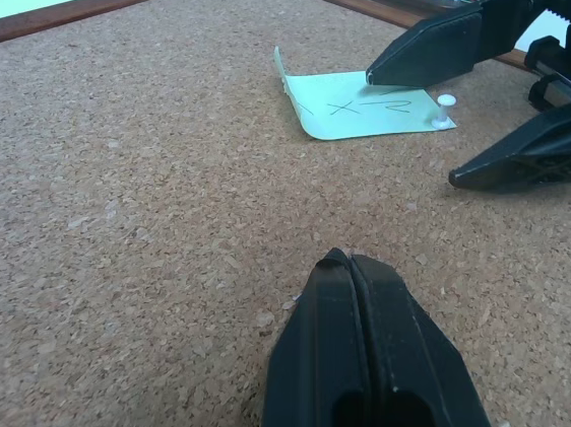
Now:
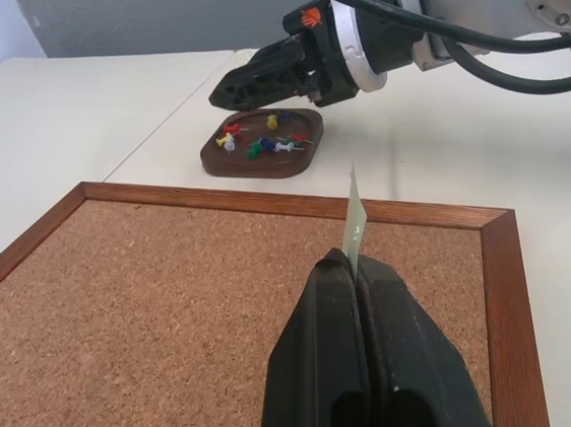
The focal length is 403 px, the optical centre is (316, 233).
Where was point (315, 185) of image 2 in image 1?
hidden
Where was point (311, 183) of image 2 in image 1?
hidden
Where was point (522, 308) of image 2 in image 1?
out of view
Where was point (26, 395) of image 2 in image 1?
[166, 72]
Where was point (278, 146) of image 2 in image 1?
out of view
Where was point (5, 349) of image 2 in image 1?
[150, 39]
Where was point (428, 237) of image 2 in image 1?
out of view
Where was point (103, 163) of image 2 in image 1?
out of view
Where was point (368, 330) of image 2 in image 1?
on the gripper
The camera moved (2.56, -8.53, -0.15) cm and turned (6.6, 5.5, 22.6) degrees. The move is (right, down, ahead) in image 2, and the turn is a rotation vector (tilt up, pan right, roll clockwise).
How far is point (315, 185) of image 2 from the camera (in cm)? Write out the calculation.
In image 1: hidden, so can't triangulate
Depth by eye ≈ 27.9 cm
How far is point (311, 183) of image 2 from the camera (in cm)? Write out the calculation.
In image 1: hidden, so can't triangulate
Depth by eye ≈ 28.0 cm
